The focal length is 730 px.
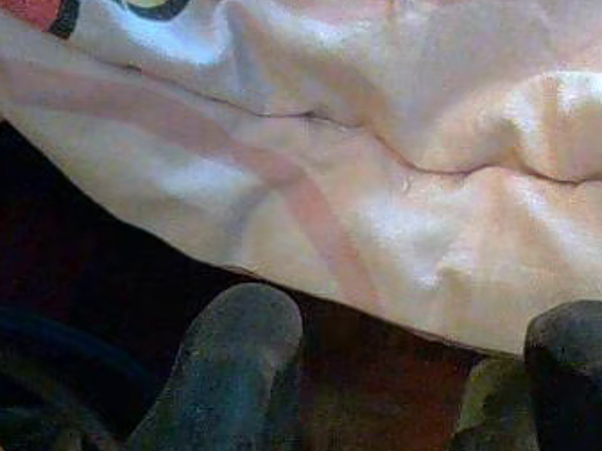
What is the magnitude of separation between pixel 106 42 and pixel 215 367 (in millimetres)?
126

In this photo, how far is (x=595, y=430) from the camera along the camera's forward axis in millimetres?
72

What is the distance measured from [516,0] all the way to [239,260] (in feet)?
0.361

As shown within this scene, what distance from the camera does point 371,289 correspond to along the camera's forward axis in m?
0.210

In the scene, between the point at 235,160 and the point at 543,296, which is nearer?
the point at 543,296

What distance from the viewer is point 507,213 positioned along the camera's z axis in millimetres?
185

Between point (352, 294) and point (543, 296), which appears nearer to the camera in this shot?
point (543, 296)

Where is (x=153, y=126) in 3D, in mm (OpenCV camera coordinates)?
(-38, -25, 194)

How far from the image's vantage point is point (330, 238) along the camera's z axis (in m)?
0.212

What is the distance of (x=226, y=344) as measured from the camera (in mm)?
81

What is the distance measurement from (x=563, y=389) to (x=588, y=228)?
0.097 meters

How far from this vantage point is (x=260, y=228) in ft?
0.716

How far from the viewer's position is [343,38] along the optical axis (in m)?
0.187

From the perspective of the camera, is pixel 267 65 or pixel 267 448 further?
pixel 267 65

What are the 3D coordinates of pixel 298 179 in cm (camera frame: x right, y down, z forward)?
(-0.1, -1.3, 21.3)

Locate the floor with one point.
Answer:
[377, 398]

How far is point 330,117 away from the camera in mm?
211

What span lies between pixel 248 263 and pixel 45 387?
116 millimetres
